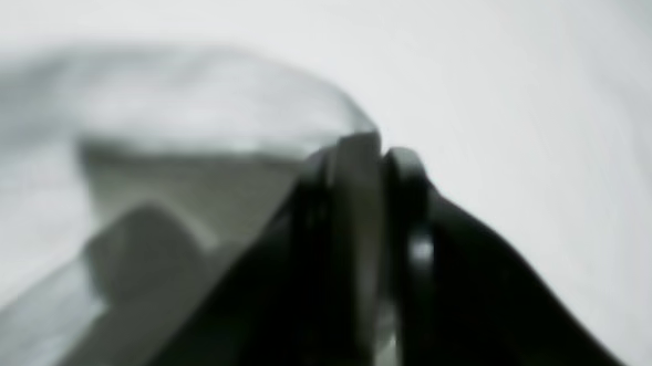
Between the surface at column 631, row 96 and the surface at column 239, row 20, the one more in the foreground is the surface at column 239, row 20.
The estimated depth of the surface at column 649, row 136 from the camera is 268 mm.
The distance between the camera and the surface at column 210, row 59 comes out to 222 mm.
